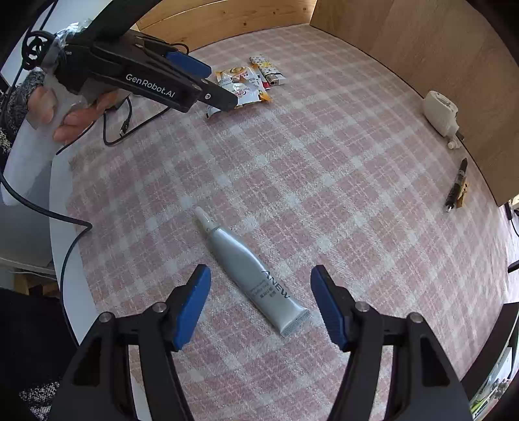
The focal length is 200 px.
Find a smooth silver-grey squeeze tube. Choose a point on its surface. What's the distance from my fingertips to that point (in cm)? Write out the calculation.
Where the fingertips would meet: pixel (261, 270), depth ≈ 12.9 cm
Smooth silver-grey squeeze tube: pixel (250, 272), depth ≈ 14.2 cm
Ahead = object depth - fingertip depth = 14.2 - 12.9 = 1.3 cm
Right of the fingertips ≈ -0.8 cm
Down from the fingertips ≈ 0.5 cm
Distance = √(ahead² + right² + down²) = √(1.3² + (-0.8)² + 0.5²) = 1.6 cm
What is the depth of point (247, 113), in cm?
19.8
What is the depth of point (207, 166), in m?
0.179
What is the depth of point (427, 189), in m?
0.165
